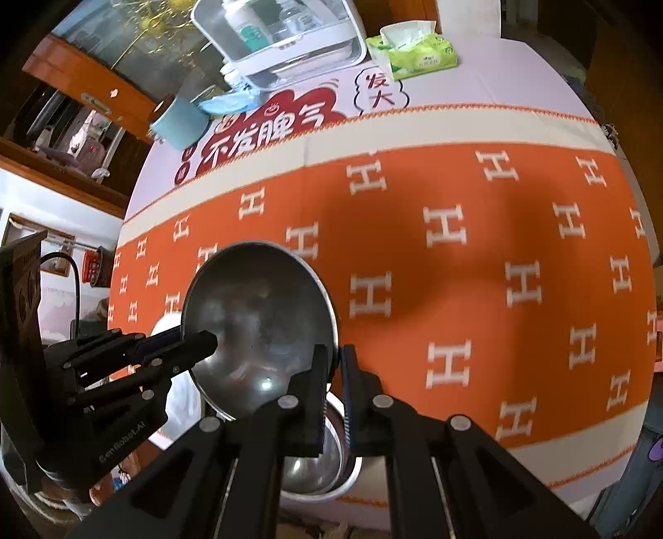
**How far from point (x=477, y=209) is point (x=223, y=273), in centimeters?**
26.0 cm

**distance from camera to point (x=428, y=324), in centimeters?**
24.2 cm

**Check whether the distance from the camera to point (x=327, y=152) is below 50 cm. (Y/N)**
Y

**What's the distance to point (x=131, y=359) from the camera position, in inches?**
4.8 in

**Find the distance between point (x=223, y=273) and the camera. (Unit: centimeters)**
15.2 cm

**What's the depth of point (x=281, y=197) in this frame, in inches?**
13.1 in

